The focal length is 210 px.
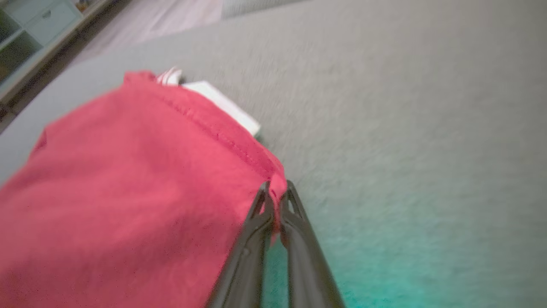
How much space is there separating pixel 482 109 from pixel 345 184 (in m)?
0.086

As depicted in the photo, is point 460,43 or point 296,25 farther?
point 296,25

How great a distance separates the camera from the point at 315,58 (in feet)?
0.542

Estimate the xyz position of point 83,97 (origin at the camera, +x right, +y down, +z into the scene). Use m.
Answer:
(-0.245, -0.095, 0.263)

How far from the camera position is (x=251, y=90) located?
16.6cm

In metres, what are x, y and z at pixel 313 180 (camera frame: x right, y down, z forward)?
(0.022, 0.005, 0.118)

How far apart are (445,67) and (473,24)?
0.184 feet

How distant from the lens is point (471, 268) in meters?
0.083

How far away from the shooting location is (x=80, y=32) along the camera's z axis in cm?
187.1

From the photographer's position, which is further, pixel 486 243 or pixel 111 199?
pixel 111 199

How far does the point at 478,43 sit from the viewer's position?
132 mm

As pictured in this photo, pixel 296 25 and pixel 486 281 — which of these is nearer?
pixel 486 281

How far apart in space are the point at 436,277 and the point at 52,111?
17.63 inches

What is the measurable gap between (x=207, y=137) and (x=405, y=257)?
13.9cm

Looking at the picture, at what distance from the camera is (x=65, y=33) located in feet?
5.037

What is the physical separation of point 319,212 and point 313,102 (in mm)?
76

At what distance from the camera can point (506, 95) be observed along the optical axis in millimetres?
110

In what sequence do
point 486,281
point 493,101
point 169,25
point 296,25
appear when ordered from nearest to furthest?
point 486,281 → point 493,101 → point 296,25 → point 169,25

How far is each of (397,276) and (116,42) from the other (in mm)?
2131

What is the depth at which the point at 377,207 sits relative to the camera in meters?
0.103

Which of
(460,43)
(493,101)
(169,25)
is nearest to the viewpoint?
(493,101)

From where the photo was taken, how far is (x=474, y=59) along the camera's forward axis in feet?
0.415

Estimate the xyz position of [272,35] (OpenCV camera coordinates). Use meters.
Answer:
(-0.001, -0.131, 0.202)
